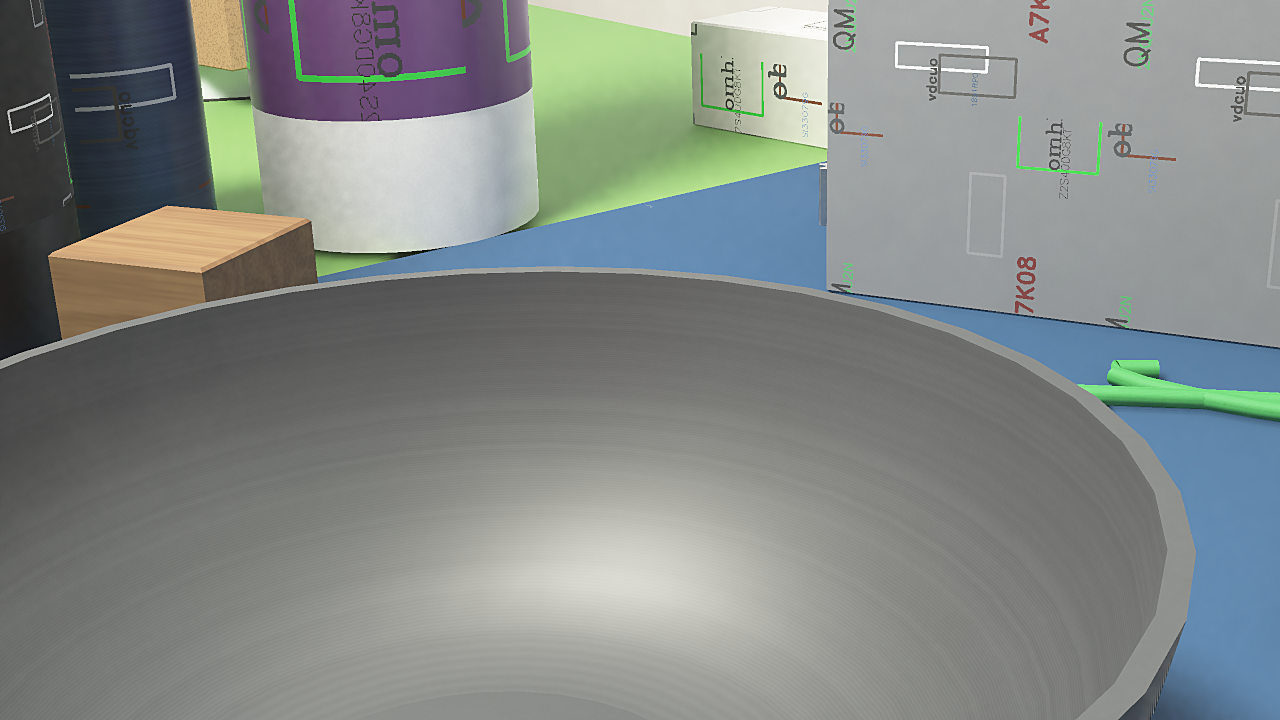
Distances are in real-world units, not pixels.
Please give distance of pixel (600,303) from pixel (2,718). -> 11.5 cm
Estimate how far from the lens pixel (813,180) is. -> 55.5 cm
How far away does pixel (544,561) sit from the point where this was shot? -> 27.5 cm
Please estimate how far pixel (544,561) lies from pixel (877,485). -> 5.8 cm
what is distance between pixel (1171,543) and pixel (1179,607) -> 1.5 cm
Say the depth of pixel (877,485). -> 25.6 cm
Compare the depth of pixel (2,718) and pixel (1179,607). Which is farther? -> Pixel (2,718)
